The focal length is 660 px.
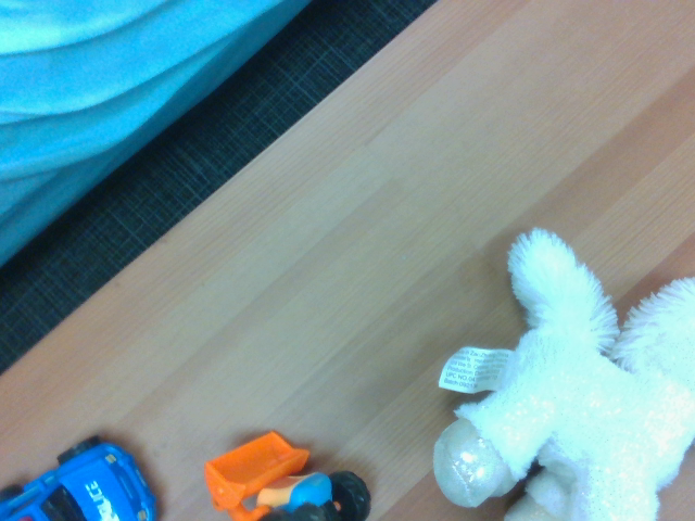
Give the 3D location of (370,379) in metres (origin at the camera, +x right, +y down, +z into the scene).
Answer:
(0.013, 0.076, 0.400)

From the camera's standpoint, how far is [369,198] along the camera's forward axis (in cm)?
41.8

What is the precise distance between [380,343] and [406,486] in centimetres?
8.5

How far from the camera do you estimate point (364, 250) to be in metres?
0.41

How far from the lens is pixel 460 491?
1.056 ft

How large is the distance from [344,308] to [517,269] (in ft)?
0.35

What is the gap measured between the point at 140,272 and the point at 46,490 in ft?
0.43

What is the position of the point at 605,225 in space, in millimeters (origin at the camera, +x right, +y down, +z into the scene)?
(159, -18, 412)

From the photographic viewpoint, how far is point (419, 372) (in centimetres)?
40.0

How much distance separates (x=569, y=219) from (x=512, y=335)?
82 millimetres

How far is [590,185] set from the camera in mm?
416

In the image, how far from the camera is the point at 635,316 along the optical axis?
0.38 metres

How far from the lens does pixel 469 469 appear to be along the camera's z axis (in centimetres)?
32.0

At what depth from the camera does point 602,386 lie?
0.34m

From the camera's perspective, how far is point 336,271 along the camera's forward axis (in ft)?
1.35

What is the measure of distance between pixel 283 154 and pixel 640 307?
0.767ft

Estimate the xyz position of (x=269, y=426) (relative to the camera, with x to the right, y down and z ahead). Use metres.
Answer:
(-0.047, 0.103, 0.396)

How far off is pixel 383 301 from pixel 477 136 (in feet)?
0.40
